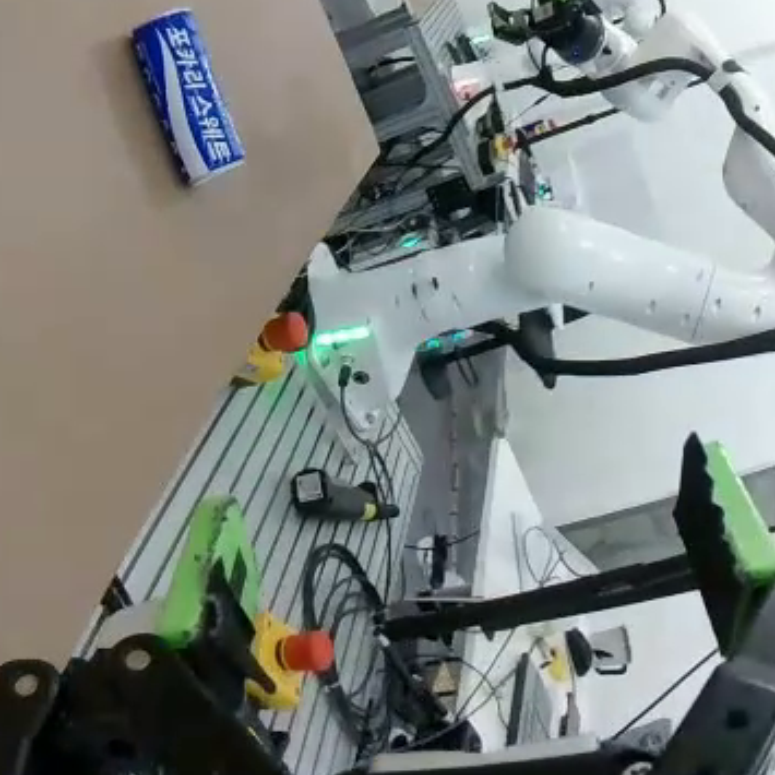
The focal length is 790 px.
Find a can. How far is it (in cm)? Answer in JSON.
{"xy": [188, 99], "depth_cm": 57.5}
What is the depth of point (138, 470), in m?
0.464
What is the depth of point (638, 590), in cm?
73.4
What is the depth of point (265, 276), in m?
0.696
